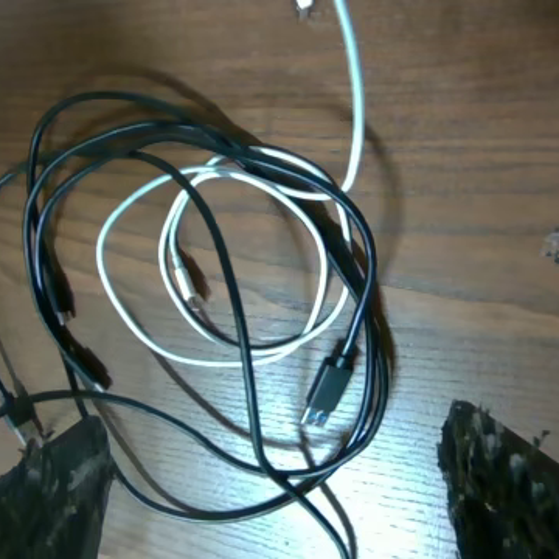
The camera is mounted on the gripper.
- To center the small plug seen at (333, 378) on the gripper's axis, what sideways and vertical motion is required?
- Right by 0.034 m, down by 0.076 m.
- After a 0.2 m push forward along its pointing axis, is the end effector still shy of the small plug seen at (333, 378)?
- No.
